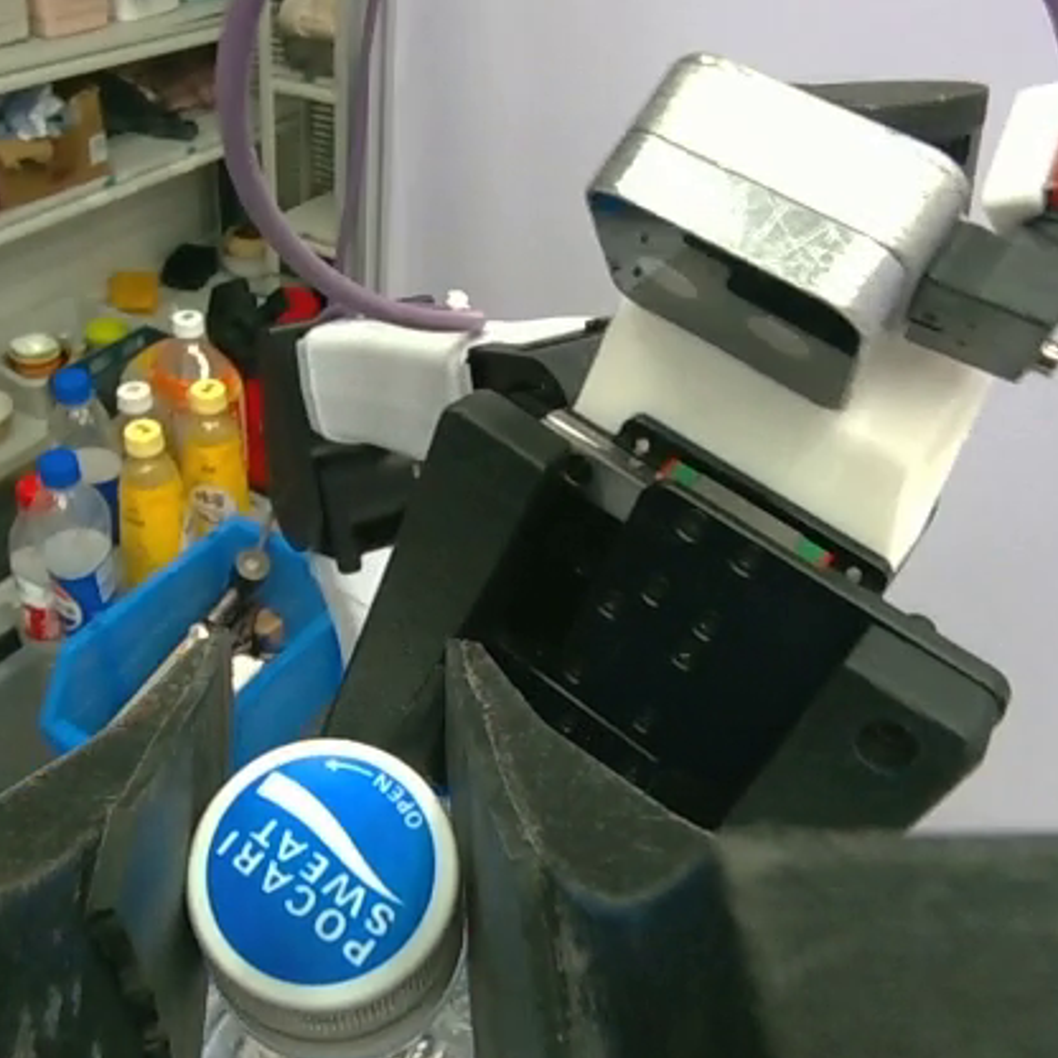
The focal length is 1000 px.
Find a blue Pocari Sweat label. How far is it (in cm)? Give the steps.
Pixel: (321, 865)
Endpoints: (207, 871), (436, 871)
Span in pixels = 436 - 207 = 229 px
True span: about 2.4 cm
Depth = focal length * true span / span in pixels = 1000 * 2.4 / 229 = 10.5 cm
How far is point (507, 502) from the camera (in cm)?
16.1
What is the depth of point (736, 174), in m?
0.122
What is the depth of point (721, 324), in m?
0.146
